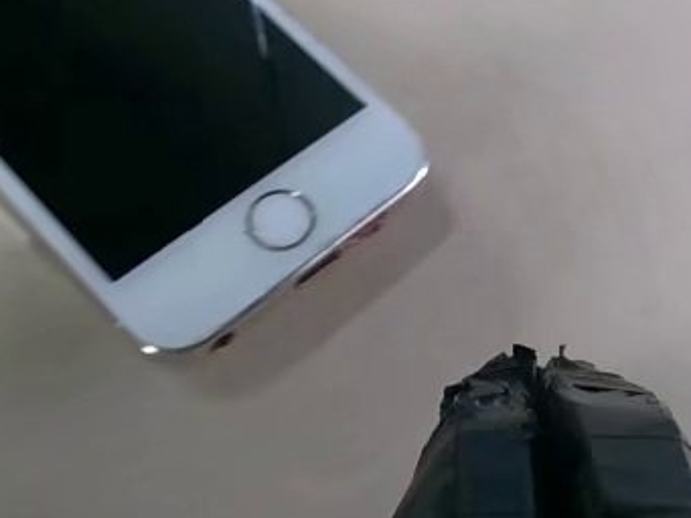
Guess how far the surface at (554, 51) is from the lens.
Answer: Its depth is about 15.9 centimeters.
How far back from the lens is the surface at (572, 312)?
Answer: Depth: 13.8 centimeters.
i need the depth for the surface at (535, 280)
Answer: It's about 13.9 centimeters away.
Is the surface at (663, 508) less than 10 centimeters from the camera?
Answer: Yes
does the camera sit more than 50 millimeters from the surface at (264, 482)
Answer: Yes
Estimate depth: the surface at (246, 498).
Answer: It's about 11.9 centimeters away.
